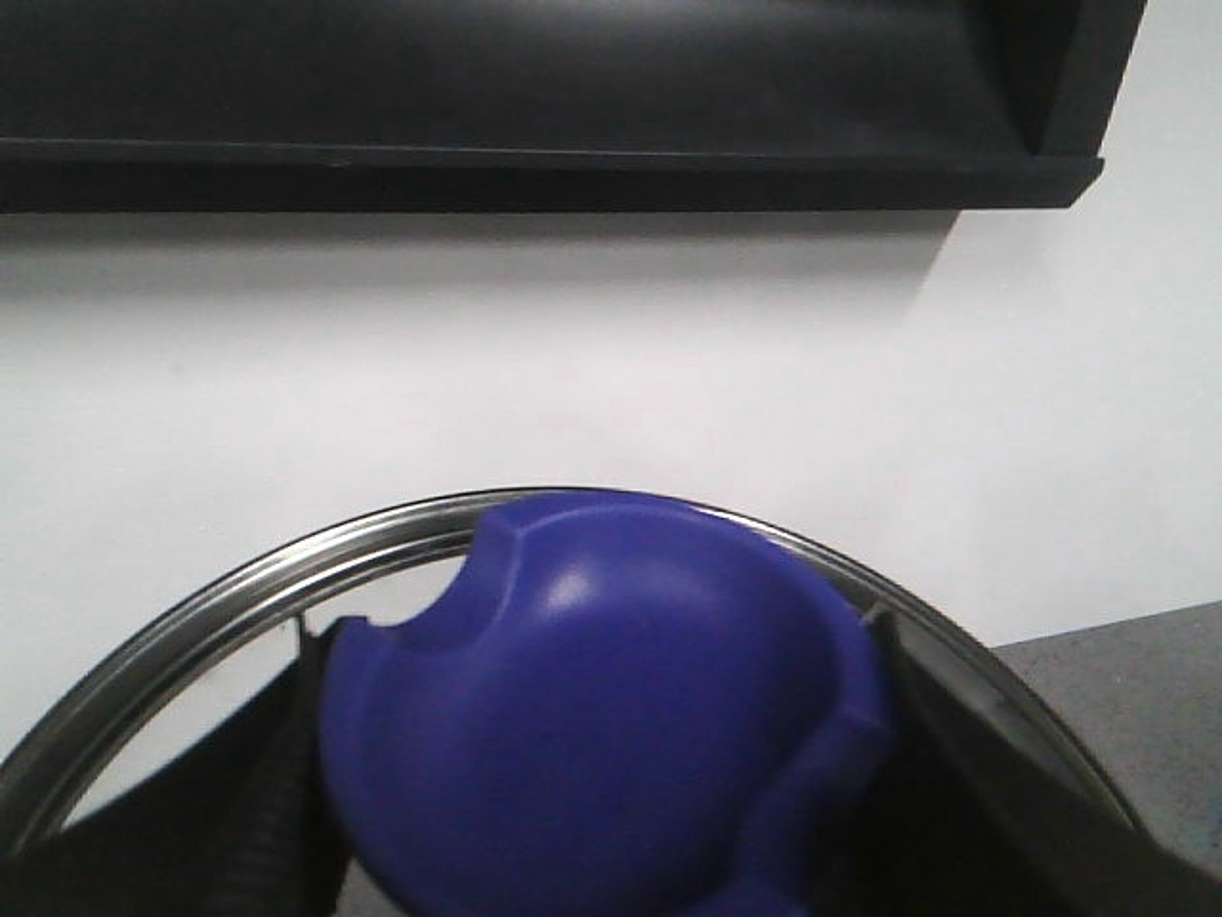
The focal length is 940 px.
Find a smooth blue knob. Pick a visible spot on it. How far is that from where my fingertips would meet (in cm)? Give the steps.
Where the fingertips would meet: at (608, 688), depth ≈ 11.6 cm
Smooth blue knob: at (631, 721), depth ≈ 10.6 cm
Ahead = object depth - fingertip depth = 10.6 - 11.6 = -1.0 cm
Right of the fingertips ≈ 0.3 cm
Down from the fingertips ≈ 0.1 cm
Straight-line distance = sqrt(ahead^2 + right^2 + down^2) = sqrt((-1.0)^2 + 0.3^2 + 0.1^2) = 1.0 cm
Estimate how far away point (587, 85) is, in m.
0.340
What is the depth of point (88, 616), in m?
0.388
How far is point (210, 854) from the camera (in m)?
0.080
